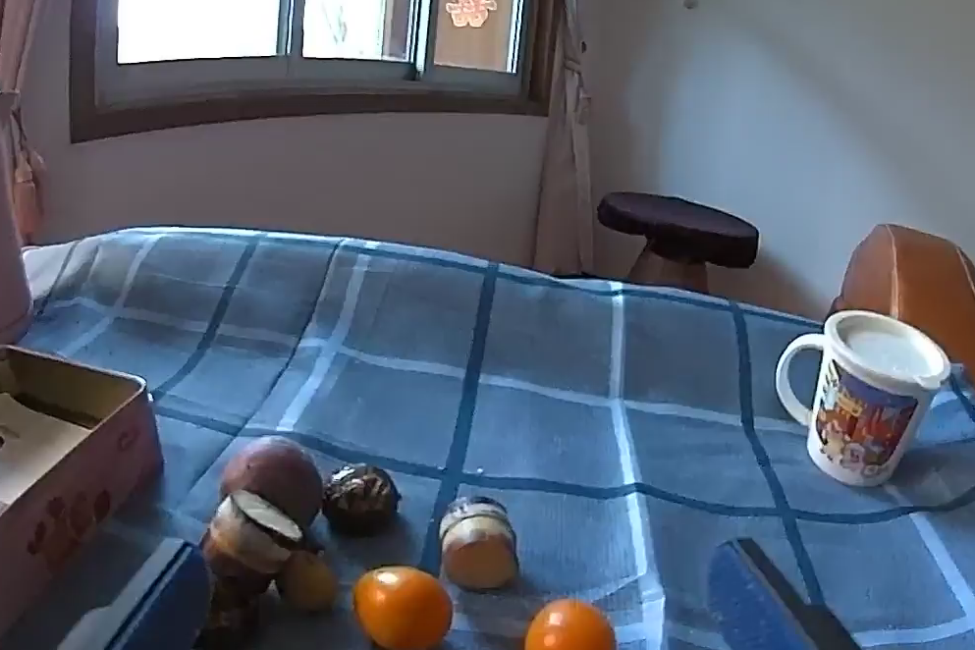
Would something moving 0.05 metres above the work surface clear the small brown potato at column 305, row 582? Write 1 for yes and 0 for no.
1
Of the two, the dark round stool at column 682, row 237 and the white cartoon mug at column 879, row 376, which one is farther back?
The dark round stool sits farther back.
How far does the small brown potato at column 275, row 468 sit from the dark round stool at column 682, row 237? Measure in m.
Around 1.985 metres, point to point.
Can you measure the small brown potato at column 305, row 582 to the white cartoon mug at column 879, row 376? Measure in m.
Around 0.342 metres, point to point.
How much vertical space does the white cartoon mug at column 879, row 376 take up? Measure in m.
It's 0.091 metres tall.
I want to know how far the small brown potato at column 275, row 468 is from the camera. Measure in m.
0.253 metres, roughly.
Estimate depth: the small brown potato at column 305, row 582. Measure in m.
It's about 0.232 metres away.
